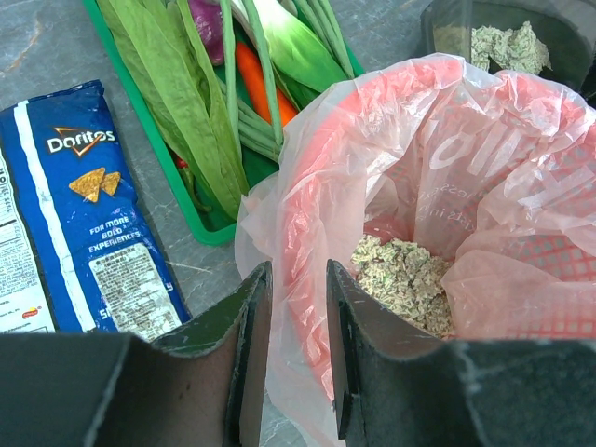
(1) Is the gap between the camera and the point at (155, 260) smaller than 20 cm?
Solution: No
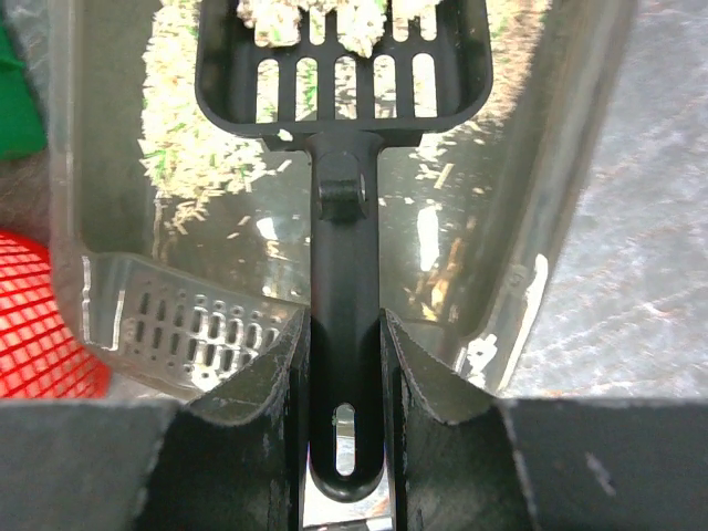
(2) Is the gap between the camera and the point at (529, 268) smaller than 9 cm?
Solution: No
